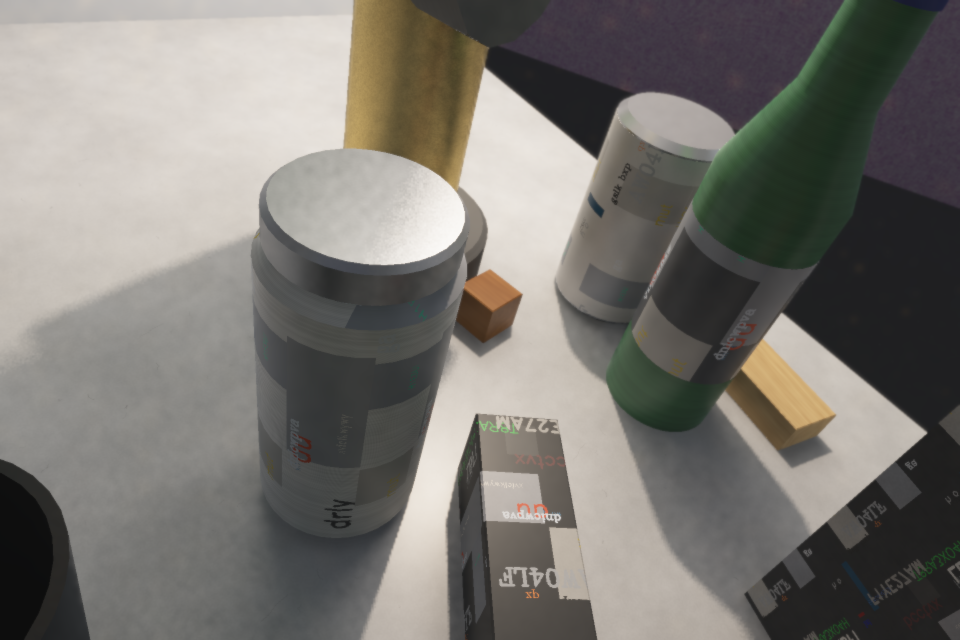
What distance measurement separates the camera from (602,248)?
36.7 centimetres

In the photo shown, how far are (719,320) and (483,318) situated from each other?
12.3cm

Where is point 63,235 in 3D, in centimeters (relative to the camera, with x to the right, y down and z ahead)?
(-22.9, -4.6, 35.9)

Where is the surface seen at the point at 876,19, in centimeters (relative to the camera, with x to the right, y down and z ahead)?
(13.3, -10.1, 22.0)

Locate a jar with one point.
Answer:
(351, 331)

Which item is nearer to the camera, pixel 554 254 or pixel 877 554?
pixel 877 554

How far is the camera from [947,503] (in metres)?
0.202

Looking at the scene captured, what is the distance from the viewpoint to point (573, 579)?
230mm

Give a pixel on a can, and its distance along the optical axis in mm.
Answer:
[636, 201], 341 mm

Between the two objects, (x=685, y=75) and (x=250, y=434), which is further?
(x=685, y=75)

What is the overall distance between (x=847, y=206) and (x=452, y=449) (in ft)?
0.650

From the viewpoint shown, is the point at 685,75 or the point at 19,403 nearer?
the point at 19,403

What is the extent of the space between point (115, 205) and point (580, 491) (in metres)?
0.311

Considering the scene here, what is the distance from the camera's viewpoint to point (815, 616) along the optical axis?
25.3cm

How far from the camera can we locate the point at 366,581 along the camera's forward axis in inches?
10.20

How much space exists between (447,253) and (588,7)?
2.912 meters

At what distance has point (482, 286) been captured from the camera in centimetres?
36.2

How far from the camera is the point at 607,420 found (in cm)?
34.5

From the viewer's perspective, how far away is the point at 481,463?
0.843ft
